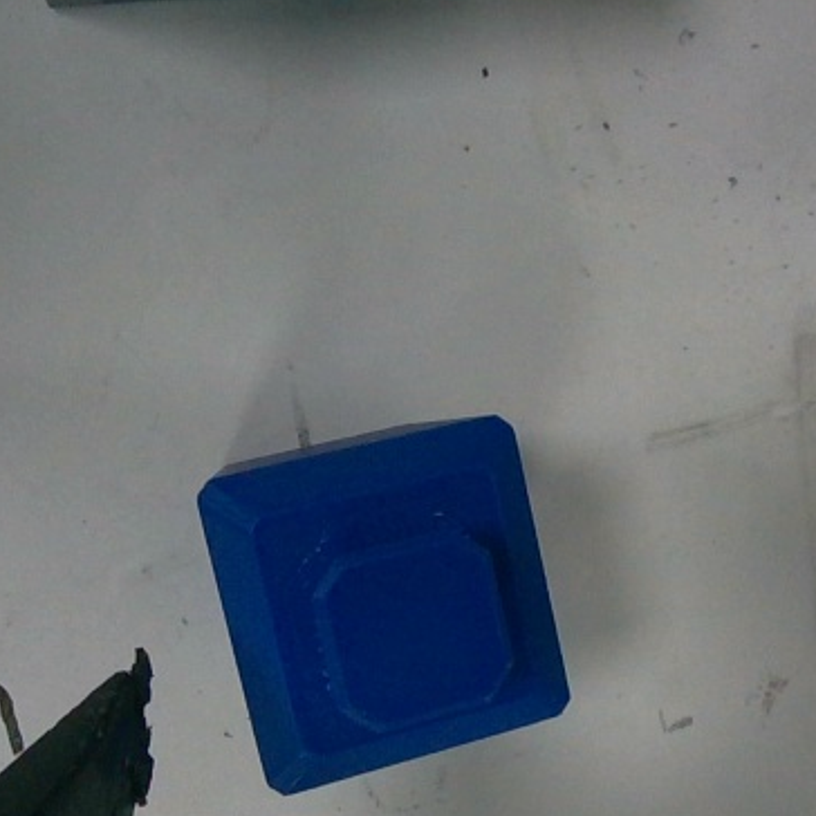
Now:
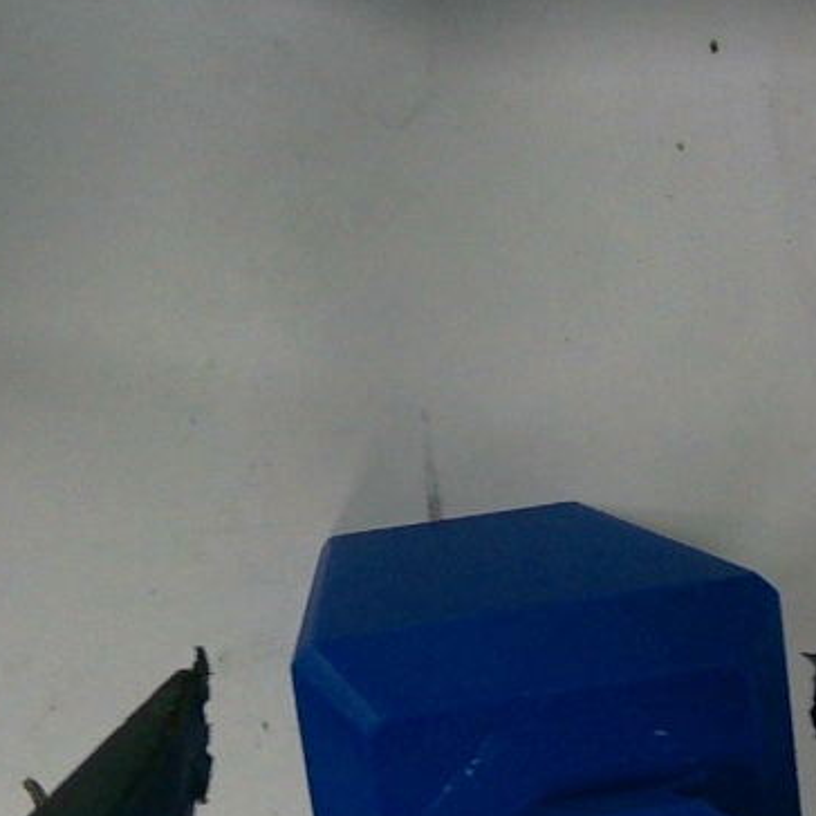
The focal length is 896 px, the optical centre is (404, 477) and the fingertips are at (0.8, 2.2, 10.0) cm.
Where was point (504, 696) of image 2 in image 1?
[335, 498]
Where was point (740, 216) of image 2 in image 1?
[517, 198]
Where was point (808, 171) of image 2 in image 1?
[564, 162]
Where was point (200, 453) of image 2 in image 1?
[114, 411]
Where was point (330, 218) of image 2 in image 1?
[202, 219]
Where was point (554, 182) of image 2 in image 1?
[374, 181]
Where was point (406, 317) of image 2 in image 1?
[269, 292]
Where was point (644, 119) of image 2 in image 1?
[437, 129]
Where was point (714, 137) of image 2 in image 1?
[491, 140]
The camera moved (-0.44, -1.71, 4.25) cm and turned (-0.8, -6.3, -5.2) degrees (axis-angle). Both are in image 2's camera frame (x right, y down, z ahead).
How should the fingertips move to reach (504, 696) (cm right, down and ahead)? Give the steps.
Same point in image 1: (335, 498)
Lens distortion: small
With the camera's turn undone = (335, 498) rotated by (0.8, 6.3, 5.2) degrees = (432, 484)
Shift in y = 484 - 696 = -212 px
Pixels from centre = 484 - 477 = 7 px
Depth = (focal length * move down - pixels from centre * move ahead) / shift = (896 * (-1.71) - 7 * 4.25) / (-212) = (-1532.16 - 29.75) / (-212) = -1561.91 / (-212) = 7.4 cm
Right of the camera = (x - centre x) * depth / focal length = (504 - 404) * 7.4 / 896 = 0.8 cm
Down from the camera = (y - centre y) * depth / focal length = (696 - 477) * 7.4 / 896 = 1.8 cm
From the fingertips = (right, down, depth) - fingertips = (0.8, 1.8, 7.4) - (0.8, 2.2, 10.0) = (0.0, -0.4, -2.6) cm
Between the fingers? maybe
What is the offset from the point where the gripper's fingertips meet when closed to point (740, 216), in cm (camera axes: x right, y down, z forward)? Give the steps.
Same point in image 1: (517, 198)
Lens distortion: small
With the camera's turn undone = (517, 198) rotated by (0.8, 6.3, 5.2) degrees = (646, 194)
Shift in x = 646 - 740 = -94 px
Pixels from centre = 646 - 404 = 242 px
Depth = (focal length * move right - pixels from centre * move ahead) / shift = (896 * (-0.44) - 242 * 4.25) / (-94) = (-394.24 - 1028.5) / (-94) = -1422.74 / (-94) = 15.1 cm
Right of the camera = (x - centre x) * depth / focal length = (740 - 404) * 15.1 / 896 = 5.7 cm
Down from the camera = (y - centre y) * depth / focal length = (216 - 477) * 15.1 / 896 = -4.4 cm
From the fingertips = (right, down, depth) - fingertips = (5.7, -4.4, 15.1) - (0.8, 2.2, 10.0) = (4.9, -6.6, 5.1) cm
Between the fingers? no
